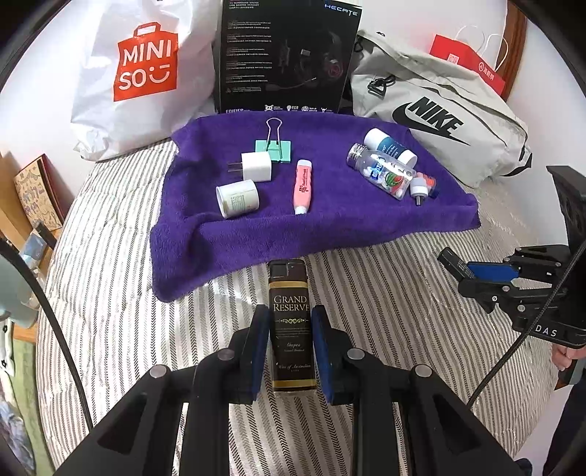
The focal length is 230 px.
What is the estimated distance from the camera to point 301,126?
279 millimetres

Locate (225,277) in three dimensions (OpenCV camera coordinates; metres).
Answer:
(-0.048, 0.018, 0.165)

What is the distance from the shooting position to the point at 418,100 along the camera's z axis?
259mm

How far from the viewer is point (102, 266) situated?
154 millimetres

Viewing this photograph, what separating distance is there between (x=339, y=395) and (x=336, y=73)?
1.329ft

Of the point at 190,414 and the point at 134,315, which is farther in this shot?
the point at 134,315

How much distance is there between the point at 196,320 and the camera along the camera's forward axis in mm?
144

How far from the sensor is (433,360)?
0.456 feet

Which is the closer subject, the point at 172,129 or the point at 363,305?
the point at 363,305

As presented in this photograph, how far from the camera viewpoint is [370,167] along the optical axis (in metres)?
0.23

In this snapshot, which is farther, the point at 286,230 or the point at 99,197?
the point at 99,197

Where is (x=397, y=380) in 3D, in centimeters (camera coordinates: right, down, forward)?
(3.9, 4.6, 6.5)

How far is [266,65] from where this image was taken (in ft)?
0.81

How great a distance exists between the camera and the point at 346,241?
0.596 feet

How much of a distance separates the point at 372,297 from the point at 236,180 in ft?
0.55

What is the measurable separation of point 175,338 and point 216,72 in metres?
0.34

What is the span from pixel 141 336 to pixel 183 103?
28.4 centimetres

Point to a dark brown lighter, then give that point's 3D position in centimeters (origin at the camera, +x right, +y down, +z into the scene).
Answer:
(292,322), at (0.1, 3.5, 11.2)
